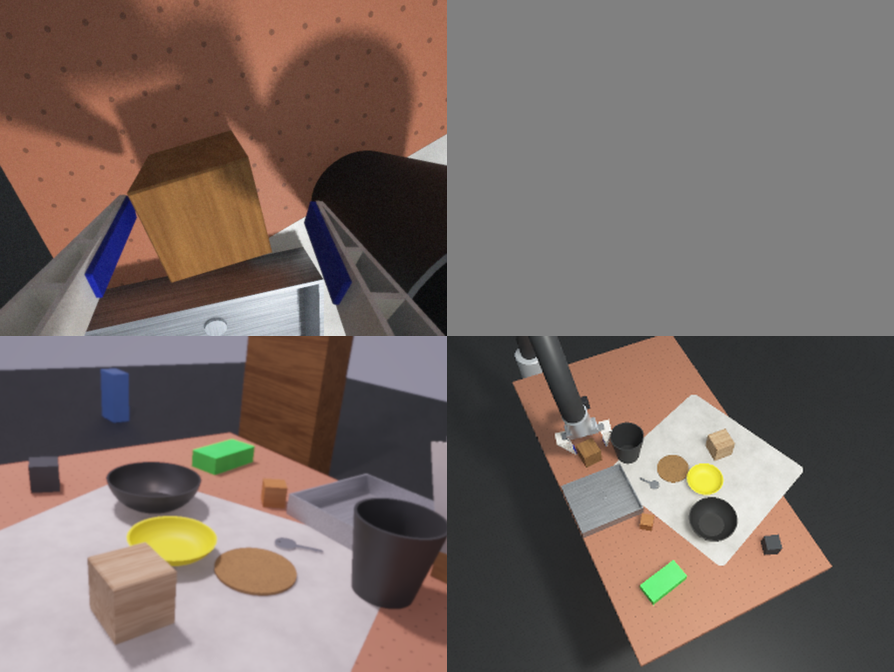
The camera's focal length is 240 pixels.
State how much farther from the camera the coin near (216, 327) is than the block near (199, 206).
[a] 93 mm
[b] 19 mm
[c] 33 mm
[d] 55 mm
[a] 93 mm
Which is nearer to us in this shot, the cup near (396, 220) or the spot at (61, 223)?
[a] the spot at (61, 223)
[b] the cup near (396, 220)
[b] the cup near (396, 220)
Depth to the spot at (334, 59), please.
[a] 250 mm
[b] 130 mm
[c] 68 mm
[b] 130 mm
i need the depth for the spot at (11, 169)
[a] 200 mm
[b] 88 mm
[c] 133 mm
[c] 133 mm
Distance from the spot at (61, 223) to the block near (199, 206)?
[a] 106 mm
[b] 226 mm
[a] 106 mm
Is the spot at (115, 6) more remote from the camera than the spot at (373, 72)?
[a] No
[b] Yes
[a] No
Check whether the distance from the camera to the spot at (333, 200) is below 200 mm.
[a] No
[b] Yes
[b] Yes
